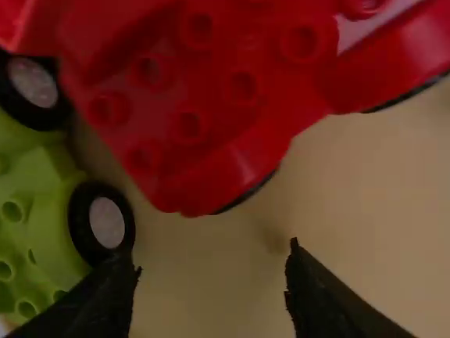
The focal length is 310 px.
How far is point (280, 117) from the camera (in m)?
0.070
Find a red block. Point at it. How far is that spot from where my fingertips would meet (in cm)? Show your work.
Where the fingertips would meet: pixel (208, 264), depth ≈ 9.5 cm
Red block: pixel (214, 111), depth ≈ 7.3 cm
Forward = object depth − fingertip depth = 7.3 − 9.5 = -2.2 cm
Right of the fingertips ≈ 0.1 cm
Down from the fingertips ≈ -4.4 cm
Total distance = √(forward² + right² + down²) = √((-2.2)² + 0.1² + (-4.4)²) = 4.9 cm
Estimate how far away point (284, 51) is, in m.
0.066
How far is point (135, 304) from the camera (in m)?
0.125
